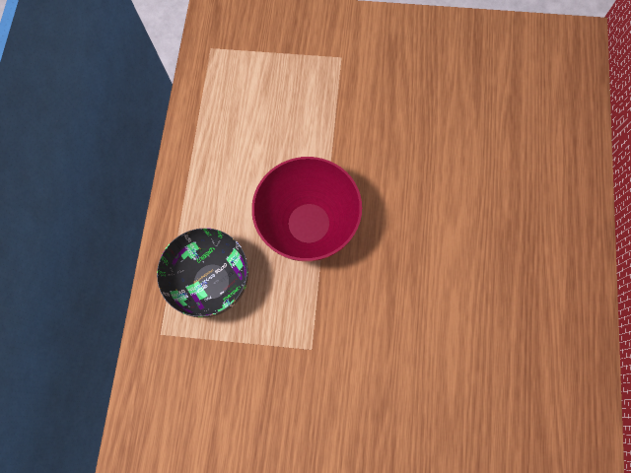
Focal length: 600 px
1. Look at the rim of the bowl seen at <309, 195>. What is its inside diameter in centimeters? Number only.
19.9
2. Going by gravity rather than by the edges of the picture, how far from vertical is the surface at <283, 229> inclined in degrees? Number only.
43
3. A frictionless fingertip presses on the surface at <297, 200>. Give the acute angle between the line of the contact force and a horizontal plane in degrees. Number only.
44
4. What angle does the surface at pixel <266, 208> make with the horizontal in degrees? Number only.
59
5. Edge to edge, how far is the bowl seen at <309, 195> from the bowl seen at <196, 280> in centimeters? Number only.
4.1
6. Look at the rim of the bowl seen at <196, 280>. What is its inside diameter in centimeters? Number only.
16.6
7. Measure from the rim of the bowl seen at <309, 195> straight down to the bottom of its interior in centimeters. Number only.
9.7
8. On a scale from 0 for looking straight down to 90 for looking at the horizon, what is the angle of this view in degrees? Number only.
17
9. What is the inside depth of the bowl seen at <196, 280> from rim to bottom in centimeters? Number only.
8.8
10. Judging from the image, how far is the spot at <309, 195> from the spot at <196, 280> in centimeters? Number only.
28.3
